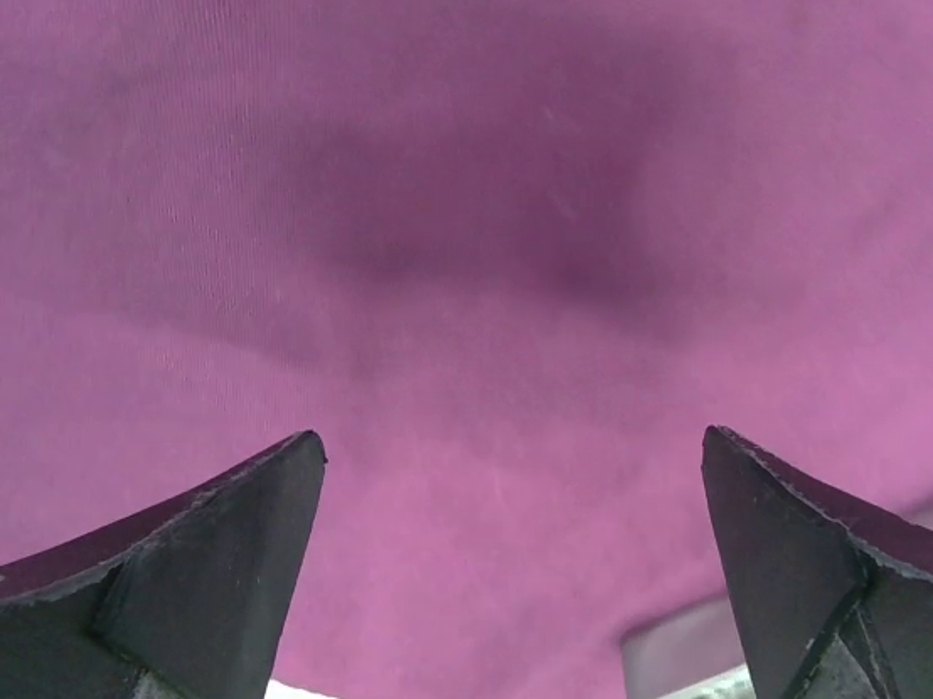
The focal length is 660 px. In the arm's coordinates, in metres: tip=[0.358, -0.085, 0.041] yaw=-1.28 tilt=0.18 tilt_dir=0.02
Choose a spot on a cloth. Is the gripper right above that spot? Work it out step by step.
Cloth: at (502, 204)
Going straight down, the gripper lands at: (512, 365)
Offset right in the image ≈ -0.001 m
Offset up in the image ≈ 0.045 m
Image right, in the arm's axes = (cos(yaw), sin(yaw)) = (cos(-1.28), sin(-1.28)) = (0.287, -0.958)
Image up, in the arm's axes = (-sin(yaw), cos(yaw)) = (0.958, 0.287)
Move = offset right · image right + offset up · image up = -0.001 · (0.287, -0.958) + 0.045 · (0.958, 0.287) = (0.043, 0.014) m
Target = tip + move = (0.358, -0.085) + (0.043, 0.014) = (0.401, -0.071) m
Distance to move = √(0.043² + 0.014²) = 0.045 m
Lined up (within 0.02 m)? 0.045 ≥ 0.02, so no
